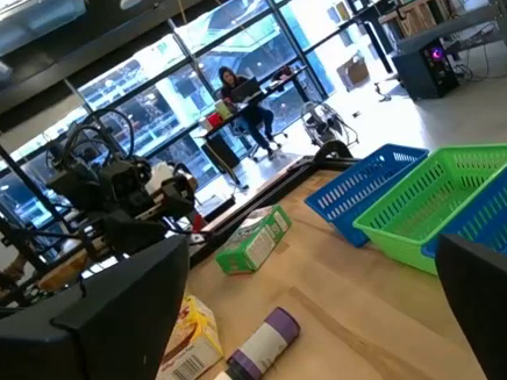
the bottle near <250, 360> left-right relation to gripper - left
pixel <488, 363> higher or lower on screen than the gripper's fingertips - lower
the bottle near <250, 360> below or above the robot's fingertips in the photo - below
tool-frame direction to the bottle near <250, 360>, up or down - down
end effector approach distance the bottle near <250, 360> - 18.1cm
